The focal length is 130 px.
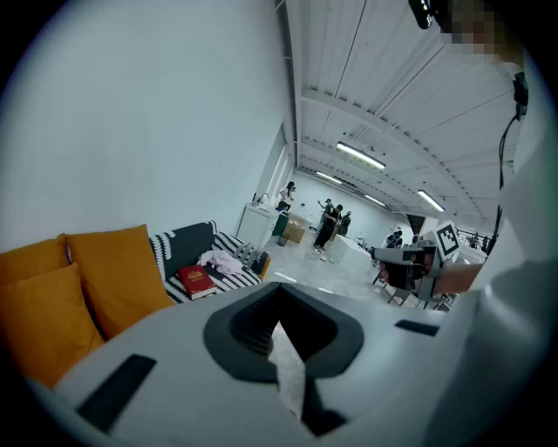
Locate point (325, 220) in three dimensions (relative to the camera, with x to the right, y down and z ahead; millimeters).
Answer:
(1267, -88, 3696)

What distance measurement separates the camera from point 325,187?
4.334m

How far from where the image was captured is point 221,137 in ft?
2.782

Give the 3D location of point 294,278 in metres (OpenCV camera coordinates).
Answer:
(0.189, 0.859, 1.931)

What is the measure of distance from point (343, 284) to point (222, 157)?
9.071ft

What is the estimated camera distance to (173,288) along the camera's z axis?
61.0 centimetres

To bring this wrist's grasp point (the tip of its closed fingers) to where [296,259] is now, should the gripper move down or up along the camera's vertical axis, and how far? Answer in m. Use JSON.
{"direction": "down", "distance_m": 0.679}

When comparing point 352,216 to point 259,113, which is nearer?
point 259,113

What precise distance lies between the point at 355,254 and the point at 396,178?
8.073 feet

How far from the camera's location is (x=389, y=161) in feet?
7.748

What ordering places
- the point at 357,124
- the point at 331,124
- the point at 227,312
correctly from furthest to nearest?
the point at 331,124, the point at 357,124, the point at 227,312

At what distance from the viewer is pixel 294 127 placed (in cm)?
271.5

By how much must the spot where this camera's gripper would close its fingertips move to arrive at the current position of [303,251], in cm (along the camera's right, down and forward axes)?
(53.3, 63.0, 307.2)

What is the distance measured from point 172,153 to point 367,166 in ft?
13.786

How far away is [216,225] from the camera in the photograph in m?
1.284

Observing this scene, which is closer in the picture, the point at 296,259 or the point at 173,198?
the point at 173,198

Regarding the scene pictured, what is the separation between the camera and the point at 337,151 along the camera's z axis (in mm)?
3189

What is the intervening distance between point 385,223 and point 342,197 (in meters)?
1.950

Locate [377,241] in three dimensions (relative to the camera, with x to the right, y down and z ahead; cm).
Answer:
(354.1, 66.3, 418.9)

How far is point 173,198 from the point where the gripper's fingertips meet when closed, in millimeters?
868

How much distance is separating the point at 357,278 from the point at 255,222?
267.8 cm

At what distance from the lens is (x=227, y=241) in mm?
1149

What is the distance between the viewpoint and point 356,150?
7.234 feet

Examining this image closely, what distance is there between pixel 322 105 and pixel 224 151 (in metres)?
1.724

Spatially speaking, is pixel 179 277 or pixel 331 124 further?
pixel 331 124

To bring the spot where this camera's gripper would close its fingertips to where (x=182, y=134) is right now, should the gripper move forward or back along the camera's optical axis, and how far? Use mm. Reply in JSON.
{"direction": "forward", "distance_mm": 412}

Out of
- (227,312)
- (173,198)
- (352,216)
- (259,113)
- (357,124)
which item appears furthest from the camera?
(352,216)
